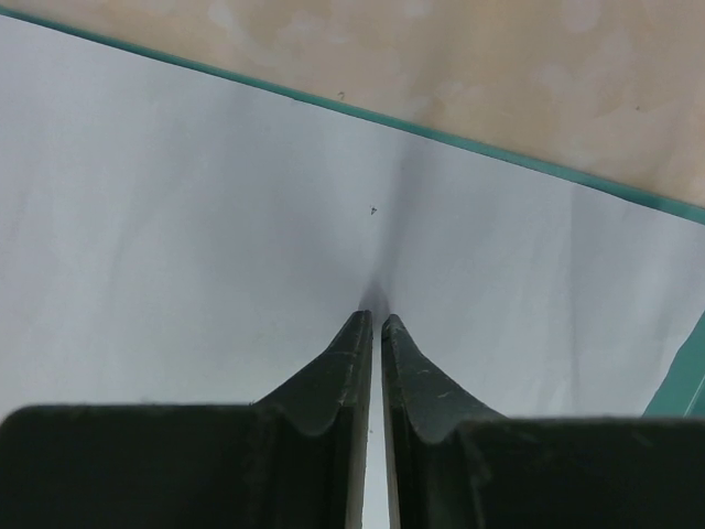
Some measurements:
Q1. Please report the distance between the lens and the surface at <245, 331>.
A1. That's 0.148 m.

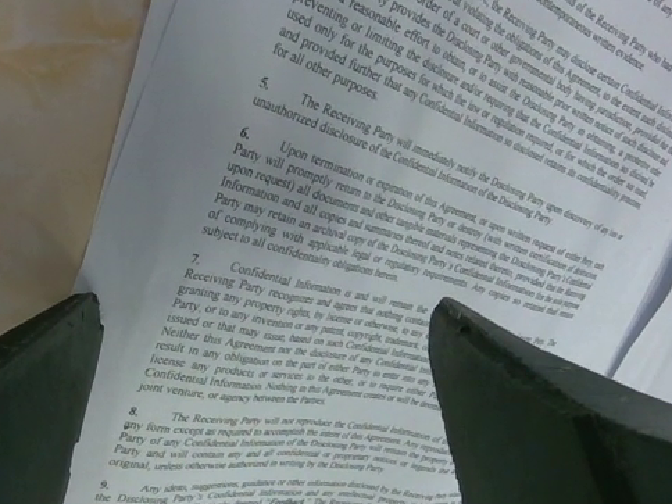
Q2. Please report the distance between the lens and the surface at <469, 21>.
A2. That's 0.164 m.

